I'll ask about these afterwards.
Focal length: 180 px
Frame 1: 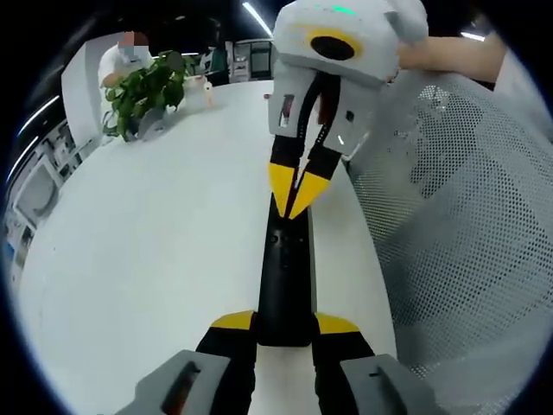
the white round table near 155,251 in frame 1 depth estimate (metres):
0.159
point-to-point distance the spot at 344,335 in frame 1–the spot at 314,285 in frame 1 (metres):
0.062
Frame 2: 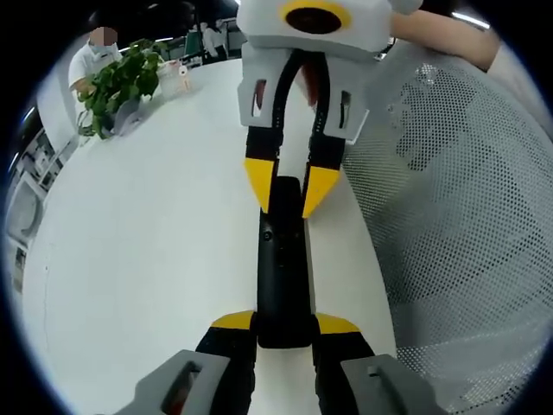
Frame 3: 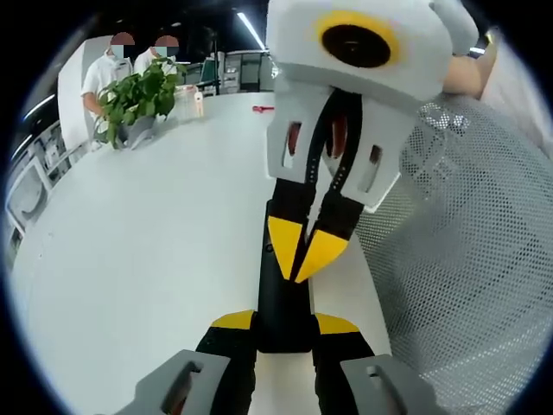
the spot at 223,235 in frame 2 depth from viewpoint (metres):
0.161
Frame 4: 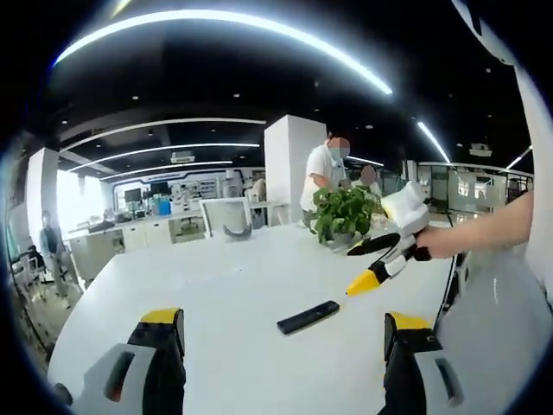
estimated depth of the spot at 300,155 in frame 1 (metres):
0.138
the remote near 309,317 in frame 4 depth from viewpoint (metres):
0.348
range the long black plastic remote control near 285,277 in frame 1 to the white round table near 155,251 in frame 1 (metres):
0.143
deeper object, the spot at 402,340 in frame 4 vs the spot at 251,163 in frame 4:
spot at 251,163 in frame 4
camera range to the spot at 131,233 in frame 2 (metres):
0.156
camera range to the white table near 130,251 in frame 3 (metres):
0.149
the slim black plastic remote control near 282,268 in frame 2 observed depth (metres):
0.139
